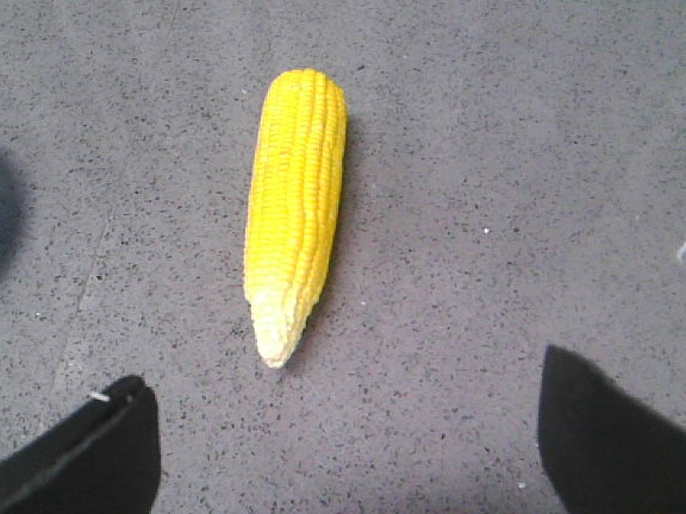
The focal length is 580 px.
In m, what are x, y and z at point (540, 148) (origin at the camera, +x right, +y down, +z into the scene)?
(0.127, -0.070, 0.379)

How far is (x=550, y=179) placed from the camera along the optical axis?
364 millimetres

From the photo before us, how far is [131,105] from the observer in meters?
0.39

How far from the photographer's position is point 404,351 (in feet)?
0.97

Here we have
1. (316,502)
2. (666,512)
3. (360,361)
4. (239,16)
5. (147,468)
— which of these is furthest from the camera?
(239,16)

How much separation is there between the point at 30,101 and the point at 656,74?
0.43m

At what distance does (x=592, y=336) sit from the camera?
304 mm

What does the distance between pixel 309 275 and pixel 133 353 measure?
0.10 m

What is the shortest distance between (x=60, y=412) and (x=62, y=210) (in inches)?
4.87

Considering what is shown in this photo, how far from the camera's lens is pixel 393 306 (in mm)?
311

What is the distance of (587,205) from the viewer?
1.157 feet

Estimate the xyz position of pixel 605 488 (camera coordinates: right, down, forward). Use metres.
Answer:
(0.041, 0.036, 0.093)

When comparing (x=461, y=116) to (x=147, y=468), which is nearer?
(x=147, y=468)

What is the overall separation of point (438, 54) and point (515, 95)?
6.6 centimetres

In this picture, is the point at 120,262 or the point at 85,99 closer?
the point at 120,262

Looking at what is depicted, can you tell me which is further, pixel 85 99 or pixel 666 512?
pixel 85 99

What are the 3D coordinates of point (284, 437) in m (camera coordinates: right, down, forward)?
(-0.027, 0.083, 0.271)

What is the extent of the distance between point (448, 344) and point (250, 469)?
11.3 cm

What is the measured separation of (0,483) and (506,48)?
438mm

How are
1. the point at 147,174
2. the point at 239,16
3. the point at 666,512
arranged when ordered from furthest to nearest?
the point at 239,16 > the point at 147,174 > the point at 666,512

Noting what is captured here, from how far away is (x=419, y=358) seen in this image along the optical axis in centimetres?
29.5

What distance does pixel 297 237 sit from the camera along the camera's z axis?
0.28 metres

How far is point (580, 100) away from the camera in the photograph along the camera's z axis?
0.41 meters
